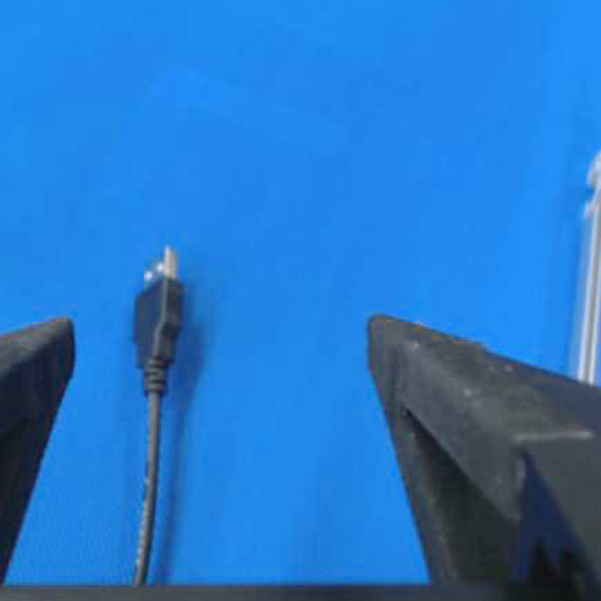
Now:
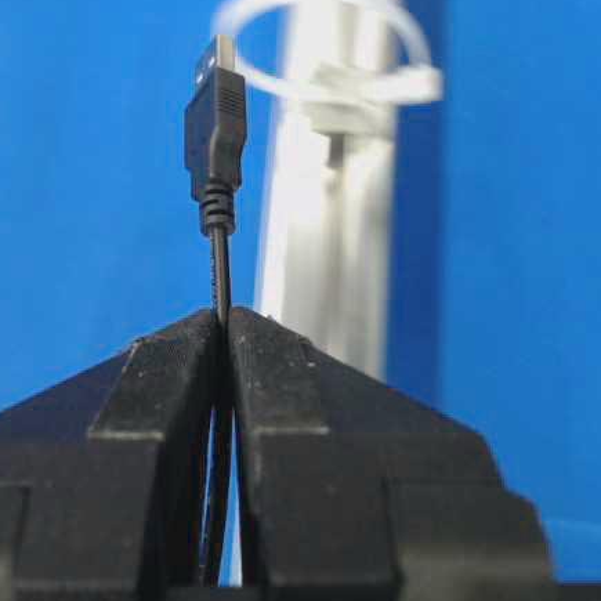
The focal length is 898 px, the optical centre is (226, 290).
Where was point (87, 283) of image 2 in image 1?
out of view
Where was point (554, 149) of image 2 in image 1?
out of view
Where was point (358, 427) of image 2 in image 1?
on the gripper
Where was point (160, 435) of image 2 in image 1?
on the gripper
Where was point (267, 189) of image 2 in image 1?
out of view
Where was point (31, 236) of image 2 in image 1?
out of view
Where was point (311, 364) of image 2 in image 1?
on the gripper
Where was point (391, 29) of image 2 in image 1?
out of view
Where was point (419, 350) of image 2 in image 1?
out of view
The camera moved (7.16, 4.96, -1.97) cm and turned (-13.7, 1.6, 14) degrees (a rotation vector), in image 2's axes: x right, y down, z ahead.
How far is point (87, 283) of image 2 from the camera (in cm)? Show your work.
In image 1: out of view, so can't triangulate
Depth ≈ 25.3 cm
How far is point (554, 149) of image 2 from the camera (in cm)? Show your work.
In image 1: out of view, so can't triangulate
Depth ≈ 27.6 cm
